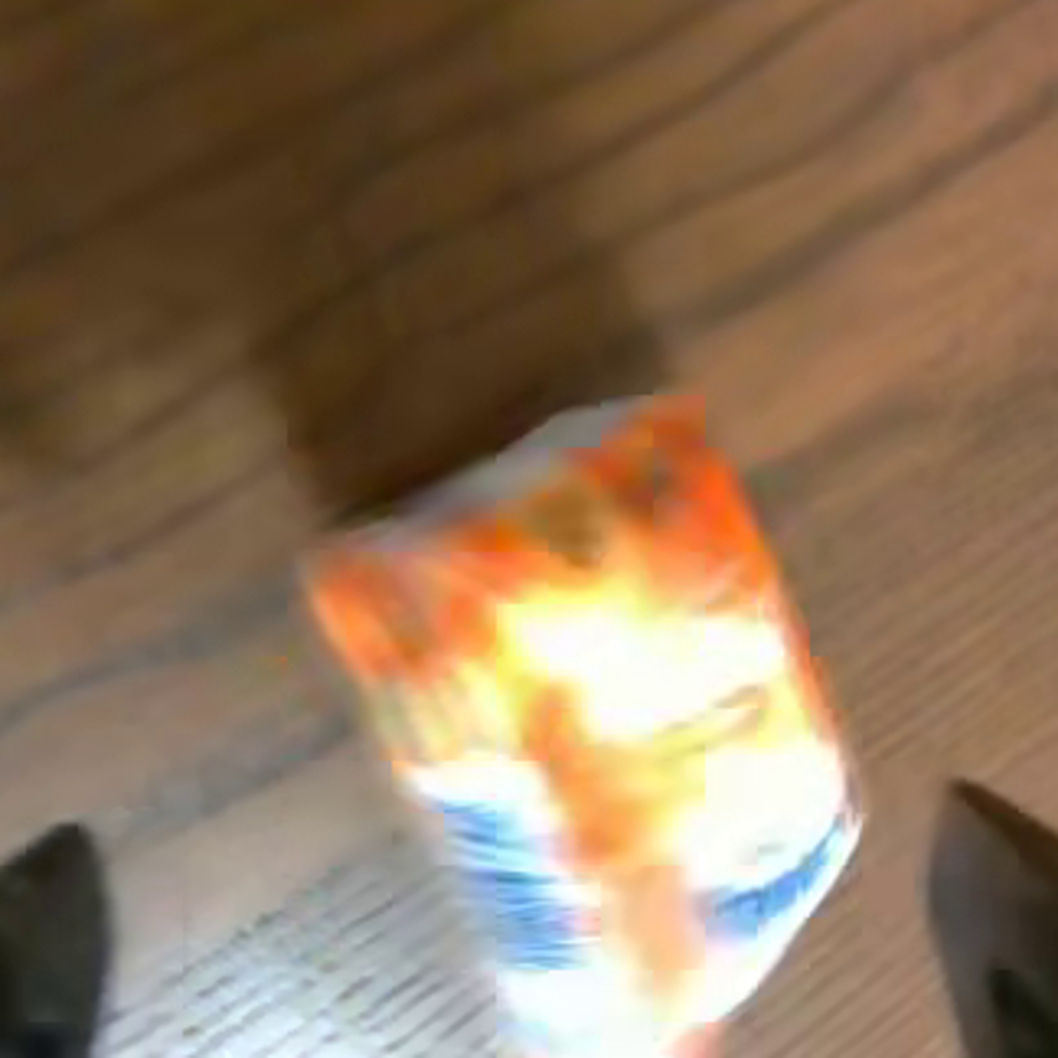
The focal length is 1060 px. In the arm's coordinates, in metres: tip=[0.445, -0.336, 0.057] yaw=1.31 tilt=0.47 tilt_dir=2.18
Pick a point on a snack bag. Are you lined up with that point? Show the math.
Snack bag: pixel (556, 615)
Going straight down, the gripper lands at: (350, 711)
Error right in the picture ≈ 0.016 m
Error up in the picture ≈ 0.021 m
Picture right, in the arm's axes = (cos(yaw), sin(yaw)) = (cos(1.31), sin(1.31)) = (0.258, 0.966)
Picture up, in the arm's axes = (-sin(yaw), cos(yaw)) = (-0.966, 0.258)
Move = error right * picture right + error up * picture up = 0.016 * (0.258, 0.966) + 0.021 * (-0.966, 0.258) = (-0.016, 0.021) m
New position = tip + move = (0.445, -0.336) + (-0.016, 0.021) = (0.429, -0.315) m
Distance to move = sqrt((-0.016)^2 + 0.021^2) = 0.026 m
Lined up (within 0.02 m)? 0.026 >= 0.02, so no
